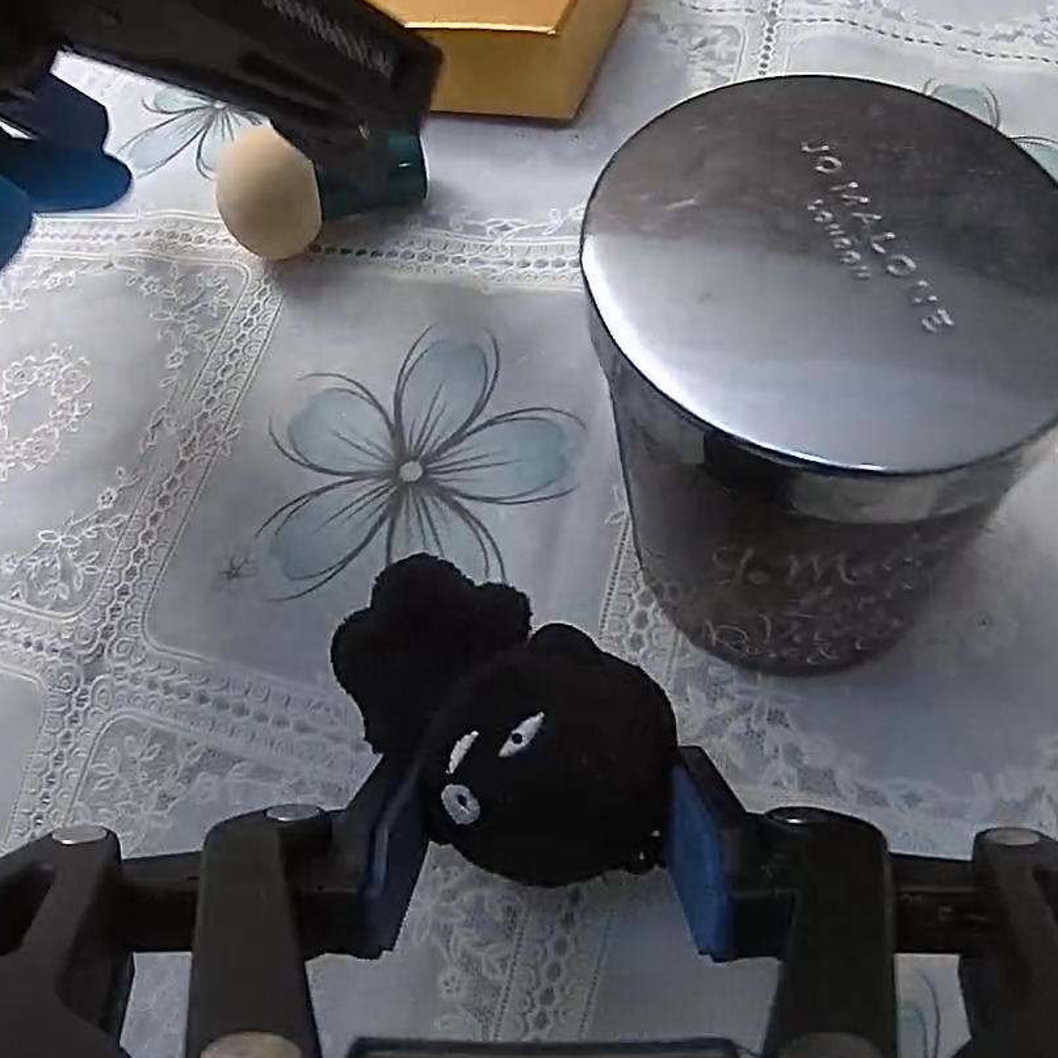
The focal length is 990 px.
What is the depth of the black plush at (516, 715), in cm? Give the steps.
Physical size ≈ 3.4 cm
Edges: (439, 840), (571, 628)
Size in pixels = √((571 − 439)² + (840 − 628)²) = 250 px
Depth = focal length × physical size ÷ size in pixels = 990 × 3.4 ÷ 250 = 13.5 cm
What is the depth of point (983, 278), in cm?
12.7
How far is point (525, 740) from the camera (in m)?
0.126
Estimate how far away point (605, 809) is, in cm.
12.7
